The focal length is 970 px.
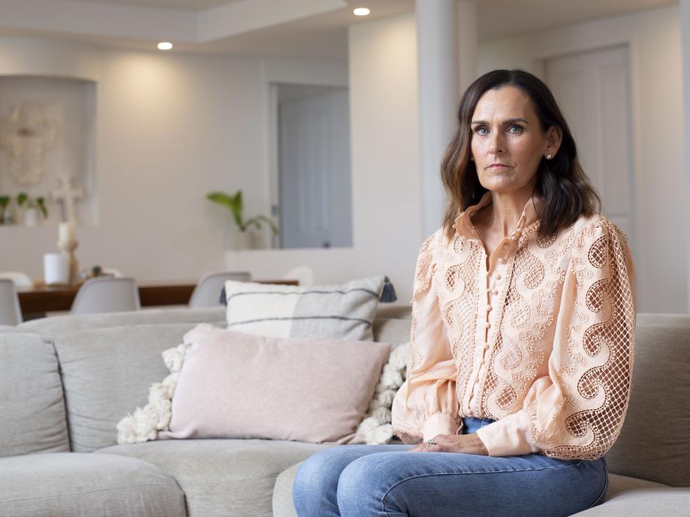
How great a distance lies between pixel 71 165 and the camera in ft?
25.5

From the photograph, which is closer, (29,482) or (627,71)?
(29,482)

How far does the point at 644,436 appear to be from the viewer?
215cm

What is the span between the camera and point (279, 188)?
29.3 ft

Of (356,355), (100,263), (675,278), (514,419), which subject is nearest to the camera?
(514,419)

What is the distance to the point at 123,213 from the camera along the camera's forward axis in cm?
777

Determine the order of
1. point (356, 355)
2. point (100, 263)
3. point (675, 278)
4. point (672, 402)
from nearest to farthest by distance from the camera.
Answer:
point (672, 402), point (356, 355), point (675, 278), point (100, 263)

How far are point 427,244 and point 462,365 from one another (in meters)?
0.30

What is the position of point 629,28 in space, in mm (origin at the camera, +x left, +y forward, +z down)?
(-1929, 6571, -1559)

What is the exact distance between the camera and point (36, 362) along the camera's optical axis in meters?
2.67

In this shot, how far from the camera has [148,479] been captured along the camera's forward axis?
2268 mm

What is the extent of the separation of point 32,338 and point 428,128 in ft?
11.2

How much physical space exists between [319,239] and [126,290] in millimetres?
4202

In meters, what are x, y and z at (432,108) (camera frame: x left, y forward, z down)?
(-0.51, 5.70, -0.88)

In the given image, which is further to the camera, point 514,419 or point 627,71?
point 627,71

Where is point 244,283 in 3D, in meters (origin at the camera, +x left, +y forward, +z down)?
(0.31, 3.04, 0.08)

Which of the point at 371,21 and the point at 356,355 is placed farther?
the point at 371,21

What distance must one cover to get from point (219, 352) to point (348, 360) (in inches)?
14.3

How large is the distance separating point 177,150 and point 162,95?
468 mm

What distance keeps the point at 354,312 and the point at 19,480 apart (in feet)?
3.49

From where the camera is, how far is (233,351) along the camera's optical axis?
2.70 metres

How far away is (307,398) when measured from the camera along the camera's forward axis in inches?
102

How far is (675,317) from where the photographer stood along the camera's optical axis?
2403 mm
